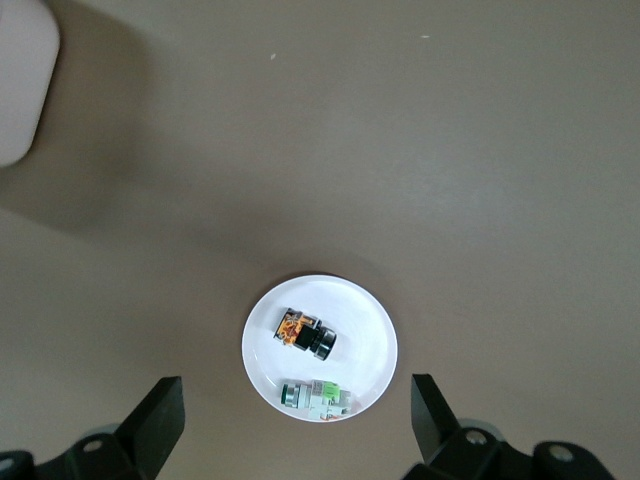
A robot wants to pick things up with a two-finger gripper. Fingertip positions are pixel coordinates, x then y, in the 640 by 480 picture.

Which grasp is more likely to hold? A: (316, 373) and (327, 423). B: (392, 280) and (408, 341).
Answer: A

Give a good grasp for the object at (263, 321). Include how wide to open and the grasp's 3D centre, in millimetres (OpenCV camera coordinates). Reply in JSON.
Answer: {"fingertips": [[309, 372], [346, 421]], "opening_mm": 78, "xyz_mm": [7, 191, 474]}

